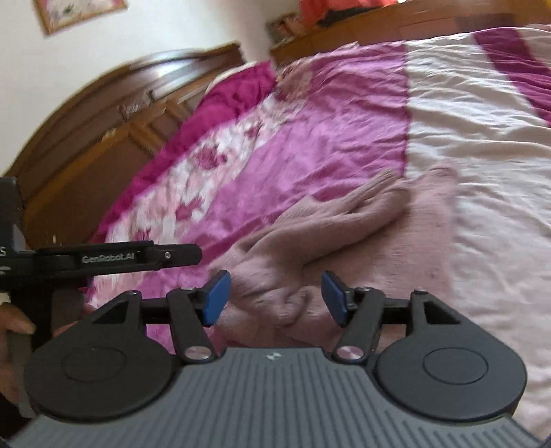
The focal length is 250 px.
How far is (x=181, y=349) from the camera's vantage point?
0.189 ft

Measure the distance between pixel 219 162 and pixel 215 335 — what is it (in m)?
0.603

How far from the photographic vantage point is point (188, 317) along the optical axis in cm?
7.4

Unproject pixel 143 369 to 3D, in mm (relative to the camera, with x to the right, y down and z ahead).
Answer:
(-30, 35, 46)

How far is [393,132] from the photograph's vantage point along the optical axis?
43.8 cm

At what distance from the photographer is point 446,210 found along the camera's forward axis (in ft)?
0.665

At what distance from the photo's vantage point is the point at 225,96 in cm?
102.4

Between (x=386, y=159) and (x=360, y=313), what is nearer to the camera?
(x=360, y=313)

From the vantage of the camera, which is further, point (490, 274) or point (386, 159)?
point (386, 159)

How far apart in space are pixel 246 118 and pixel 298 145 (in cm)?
48.5

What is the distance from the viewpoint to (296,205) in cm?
37.7

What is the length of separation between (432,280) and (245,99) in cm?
106.7

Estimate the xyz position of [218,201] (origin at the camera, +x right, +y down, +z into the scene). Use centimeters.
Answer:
(-12.9, -3.3, 57.0)

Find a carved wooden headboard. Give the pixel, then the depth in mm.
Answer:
(114, 120), 998 mm

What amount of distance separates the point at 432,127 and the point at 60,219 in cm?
117.1

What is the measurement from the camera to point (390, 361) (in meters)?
0.051

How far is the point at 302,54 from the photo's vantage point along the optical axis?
196.3 centimetres

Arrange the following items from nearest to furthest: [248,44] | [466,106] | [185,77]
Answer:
[466,106] → [185,77] → [248,44]
